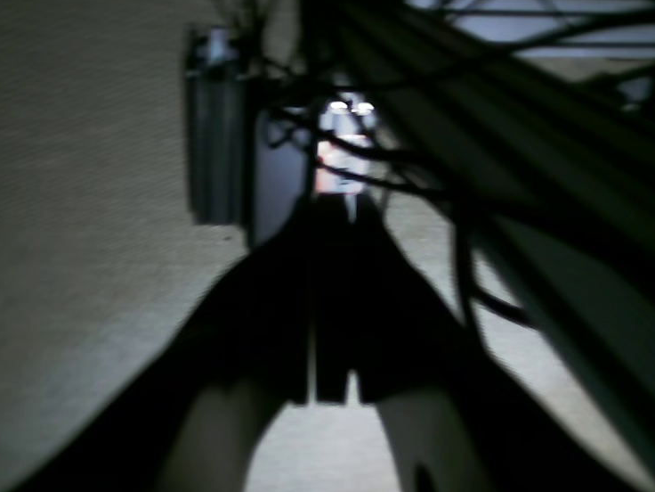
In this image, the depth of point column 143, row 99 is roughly 56.2 cm.
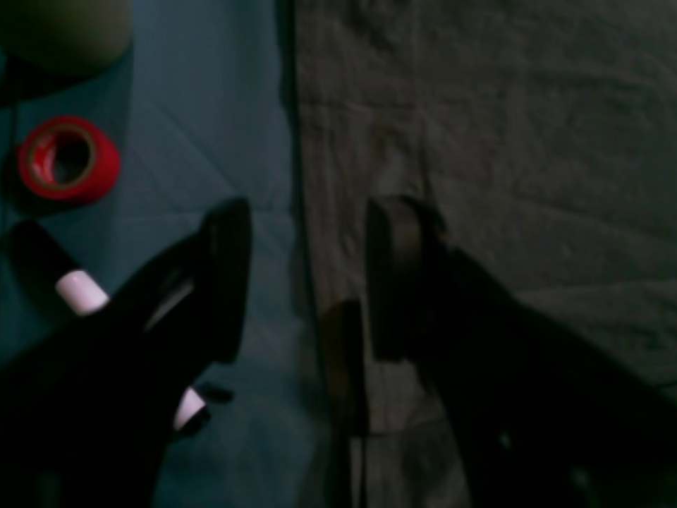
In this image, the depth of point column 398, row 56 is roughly 22.7 cm.
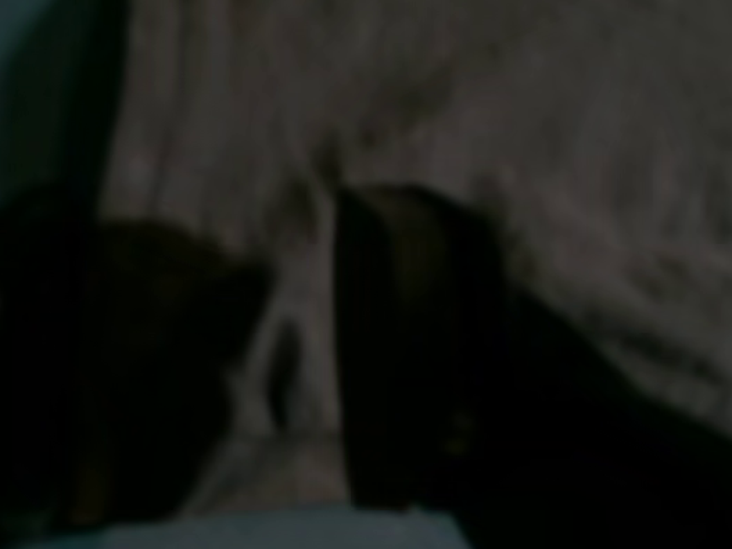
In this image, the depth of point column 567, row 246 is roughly 15.5 cm.
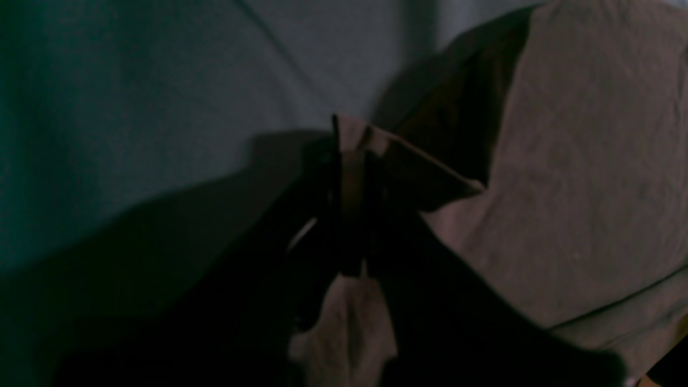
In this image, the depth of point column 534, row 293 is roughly 18.6 cm.
